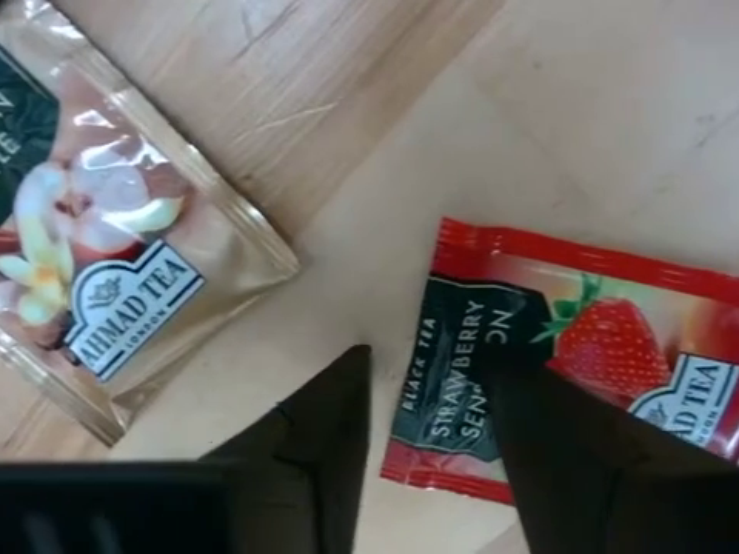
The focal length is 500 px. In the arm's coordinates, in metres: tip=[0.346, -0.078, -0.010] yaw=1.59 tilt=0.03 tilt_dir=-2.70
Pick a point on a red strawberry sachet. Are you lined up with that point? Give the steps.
Red strawberry sachet: at (673, 337)
Spot straight below the gripper: (434, 368)
Error right in the picture ≈ 0.046 m
Error up in the picture ≈ 0.011 m
Picture right, in the arm's axes = (cos(yaw), sin(yaw)) = (cos(1.59), sin(1.59)) = (-0.019, 1.000)
Picture up, in the arm's axes = (-sin(yaw), cos(yaw)) = (-1.000, -0.019)
Move = error right * picture right + error up * picture up = 0.046 * (-0.019, 1.000) + 0.011 * (-1.000, -0.019) = (-0.012, 0.046) m
Target = tip + move = (0.346, -0.078) + (-0.012, 0.046) = (0.334, -0.032) m
Length of the move = sqrt((-0.012)^2 + 0.046^2) = 0.048 m
Lined up (within 0.02 m)? 0.048 >= 0.02, so no
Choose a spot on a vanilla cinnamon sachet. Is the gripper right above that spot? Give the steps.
Vanilla cinnamon sachet: at (82, 243)
Spot straight below the gripper: (434, 368)
Error right in the picture ≈ -0.069 m
Error up in the picture ≈ 0.029 m
Picture right, in the arm's axes = (cos(yaw), sin(yaw)) = (cos(1.59), sin(1.59)) = (-0.019, 1.000)
Picture up, in the arm's axes = (-sin(yaw), cos(yaw)) = (-1.000, -0.019)
Move = error right * picture right + error up * picture up = -0.069 * (-0.019, 1.000) + 0.029 * (-1.000, -0.019) = (-0.028, -0.070) m
Target = tip + move = (0.346, -0.078) + (-0.028, -0.070) = (0.318, -0.148) m
Length of the move = sqrt((-0.028)^2 + (-0.070)^2) = 0.075 m
Lined up (within 0.02 m)? 0.075 >= 0.02, so no
